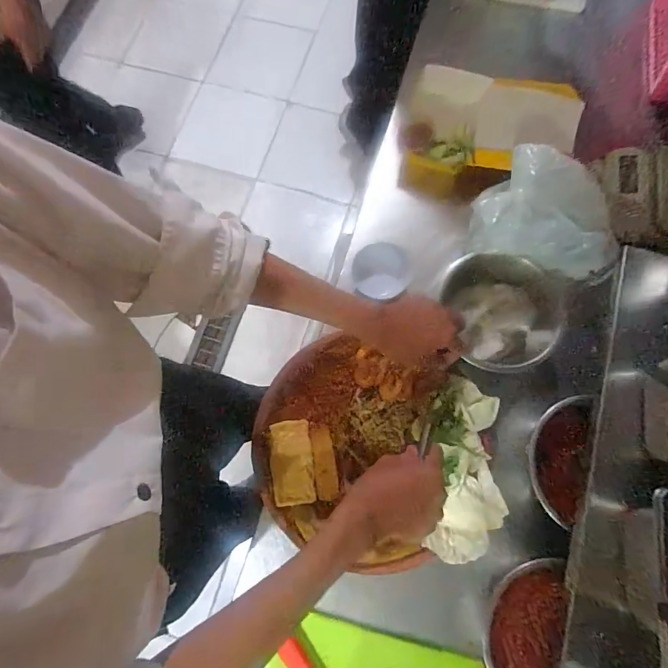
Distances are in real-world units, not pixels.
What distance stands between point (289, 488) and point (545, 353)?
38.8 cm

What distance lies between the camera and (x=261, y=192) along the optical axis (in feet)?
5.559

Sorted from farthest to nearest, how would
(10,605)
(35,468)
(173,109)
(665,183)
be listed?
(173,109), (665,183), (35,468), (10,605)

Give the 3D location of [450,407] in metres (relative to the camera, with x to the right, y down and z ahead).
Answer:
(0.162, 0.102, 0.584)

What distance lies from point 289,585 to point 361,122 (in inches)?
72.43

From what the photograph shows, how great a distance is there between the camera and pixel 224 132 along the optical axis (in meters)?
2.038

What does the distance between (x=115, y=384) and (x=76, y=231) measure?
118 mm

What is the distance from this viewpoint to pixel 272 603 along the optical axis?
0.376 metres

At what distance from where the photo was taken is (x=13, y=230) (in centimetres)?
24.4

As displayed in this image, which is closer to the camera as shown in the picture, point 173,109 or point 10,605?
point 10,605

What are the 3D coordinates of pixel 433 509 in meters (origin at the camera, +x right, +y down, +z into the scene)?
(0.100, 0.176, 0.423)

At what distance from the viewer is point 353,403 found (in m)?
0.621

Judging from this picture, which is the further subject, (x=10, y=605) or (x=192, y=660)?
(x=192, y=660)

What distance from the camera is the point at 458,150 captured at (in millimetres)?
683

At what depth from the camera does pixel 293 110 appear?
6.205 ft

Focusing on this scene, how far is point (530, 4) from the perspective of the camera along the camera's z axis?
2.766 ft

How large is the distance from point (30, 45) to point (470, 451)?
4.176ft

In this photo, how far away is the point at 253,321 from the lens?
1577 millimetres

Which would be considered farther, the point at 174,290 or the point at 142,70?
the point at 142,70

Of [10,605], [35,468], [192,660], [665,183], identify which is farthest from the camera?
[665,183]

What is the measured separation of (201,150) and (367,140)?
86.4cm

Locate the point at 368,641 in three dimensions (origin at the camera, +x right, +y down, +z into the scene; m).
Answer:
(0.045, 0.400, 0.547)

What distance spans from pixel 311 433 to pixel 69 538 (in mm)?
365
